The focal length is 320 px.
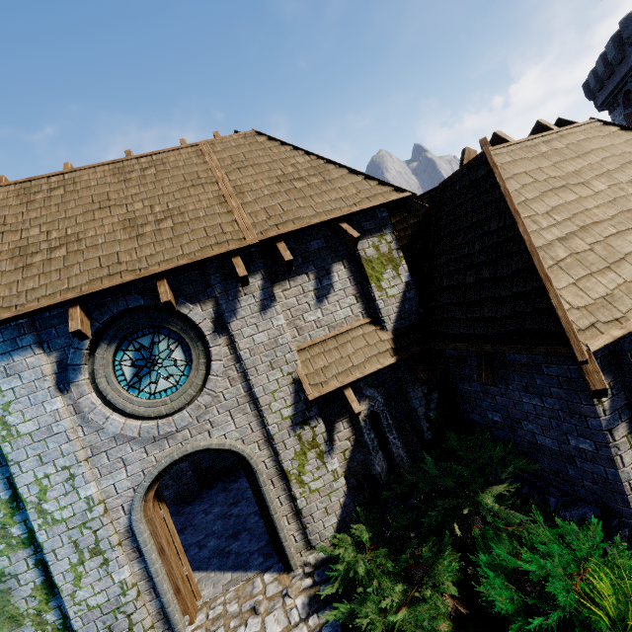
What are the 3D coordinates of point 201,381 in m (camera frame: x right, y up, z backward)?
(-2.10, -1.21, -5.83)

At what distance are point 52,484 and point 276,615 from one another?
4162 millimetres

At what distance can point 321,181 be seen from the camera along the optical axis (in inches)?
267

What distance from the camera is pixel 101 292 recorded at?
5.06m

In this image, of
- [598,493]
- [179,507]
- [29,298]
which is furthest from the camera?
[179,507]

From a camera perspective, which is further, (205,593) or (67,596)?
(205,593)

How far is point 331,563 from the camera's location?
225 inches

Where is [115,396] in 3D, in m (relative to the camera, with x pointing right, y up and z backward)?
(-3.48, -1.39, -5.48)

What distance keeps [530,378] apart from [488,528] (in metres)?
2.42

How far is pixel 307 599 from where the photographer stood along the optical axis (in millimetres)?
5211

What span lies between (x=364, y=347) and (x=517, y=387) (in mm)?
2694

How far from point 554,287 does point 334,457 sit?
182 inches

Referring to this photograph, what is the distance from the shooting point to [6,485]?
16.5 ft

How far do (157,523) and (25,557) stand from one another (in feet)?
6.36

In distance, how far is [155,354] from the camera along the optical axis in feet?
19.1

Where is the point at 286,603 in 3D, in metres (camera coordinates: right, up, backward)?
(-0.49, -4.79, -5.26)

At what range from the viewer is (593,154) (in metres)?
5.93

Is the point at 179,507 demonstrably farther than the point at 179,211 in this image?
Yes

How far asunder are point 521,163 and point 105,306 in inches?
307

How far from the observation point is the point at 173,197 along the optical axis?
21.0 feet

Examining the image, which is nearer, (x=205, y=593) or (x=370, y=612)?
(x=370, y=612)

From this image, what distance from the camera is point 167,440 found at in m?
5.54

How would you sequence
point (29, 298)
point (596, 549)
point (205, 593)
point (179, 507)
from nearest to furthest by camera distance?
point (596, 549)
point (29, 298)
point (205, 593)
point (179, 507)
